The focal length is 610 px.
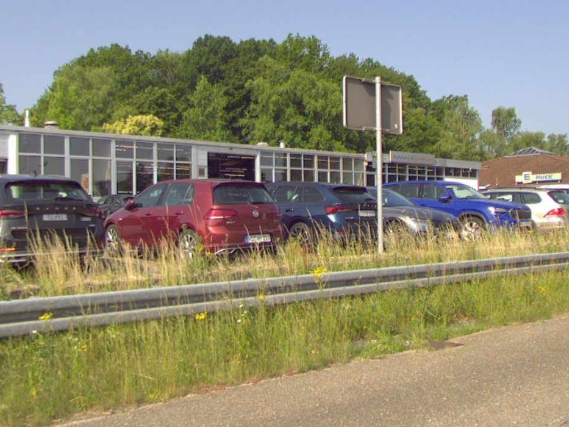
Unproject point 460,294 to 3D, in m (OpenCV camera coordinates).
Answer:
(2.50, 1.12, 8.93)

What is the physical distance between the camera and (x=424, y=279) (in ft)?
28.9

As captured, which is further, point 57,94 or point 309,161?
point 57,94

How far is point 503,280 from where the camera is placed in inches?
383

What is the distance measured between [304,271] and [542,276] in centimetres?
416

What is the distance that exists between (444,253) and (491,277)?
0.93 metres

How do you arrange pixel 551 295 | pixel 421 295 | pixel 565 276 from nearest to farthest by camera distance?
pixel 421 295
pixel 551 295
pixel 565 276

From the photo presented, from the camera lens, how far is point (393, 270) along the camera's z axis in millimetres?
8335

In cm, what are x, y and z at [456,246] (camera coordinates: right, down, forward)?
(269, 50, 982)

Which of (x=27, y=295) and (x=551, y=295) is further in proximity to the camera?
(x=551, y=295)

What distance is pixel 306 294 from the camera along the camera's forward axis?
24.1 ft

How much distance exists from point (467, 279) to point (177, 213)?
15.1ft

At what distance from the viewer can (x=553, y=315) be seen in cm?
943

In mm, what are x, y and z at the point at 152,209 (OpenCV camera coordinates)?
(-2356, -70, 10562)

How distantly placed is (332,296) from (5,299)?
3893mm

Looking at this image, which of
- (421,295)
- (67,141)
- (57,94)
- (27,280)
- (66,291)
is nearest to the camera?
(66,291)

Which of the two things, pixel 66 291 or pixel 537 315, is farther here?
pixel 537 315

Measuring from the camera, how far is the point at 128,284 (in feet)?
20.1

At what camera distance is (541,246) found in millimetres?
11613

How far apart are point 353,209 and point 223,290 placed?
567 centimetres

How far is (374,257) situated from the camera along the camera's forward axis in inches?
333

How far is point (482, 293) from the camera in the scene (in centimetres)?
922

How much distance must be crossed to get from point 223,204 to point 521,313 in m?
4.68
